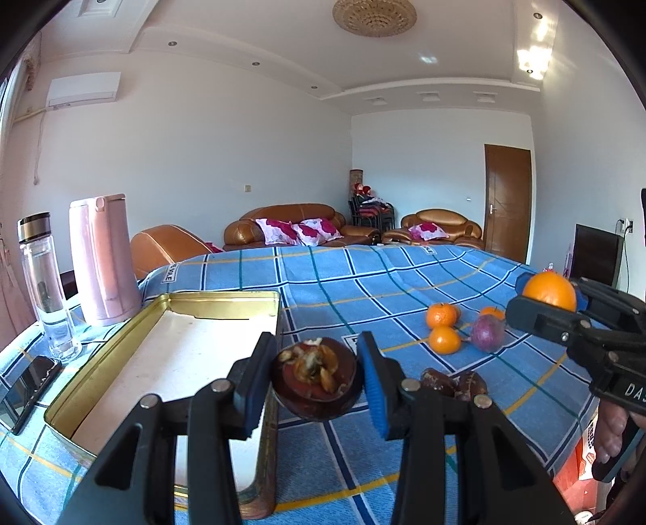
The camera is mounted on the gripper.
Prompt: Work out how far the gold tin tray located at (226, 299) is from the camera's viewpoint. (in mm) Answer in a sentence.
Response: Along the camera's viewing axis, the gold tin tray located at (226, 299) is 346 millimeters out.

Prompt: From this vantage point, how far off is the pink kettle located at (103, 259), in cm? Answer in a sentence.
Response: The distance between the lens and the pink kettle located at (103, 259) is 26.7 centimeters.

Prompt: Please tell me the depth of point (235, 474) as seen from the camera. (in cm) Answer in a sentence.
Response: Relative to the camera, point (235, 474) sits at a depth of 12.6 centimeters.

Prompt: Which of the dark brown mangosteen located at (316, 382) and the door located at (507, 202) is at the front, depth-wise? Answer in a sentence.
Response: Of the dark brown mangosteen located at (316, 382) and the door located at (507, 202), the shallower in depth is the dark brown mangosteen.

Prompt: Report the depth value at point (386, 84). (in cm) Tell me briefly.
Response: In camera coordinates, point (386, 84) has a depth of 286.5 centimeters.

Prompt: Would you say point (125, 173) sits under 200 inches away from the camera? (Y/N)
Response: Y.

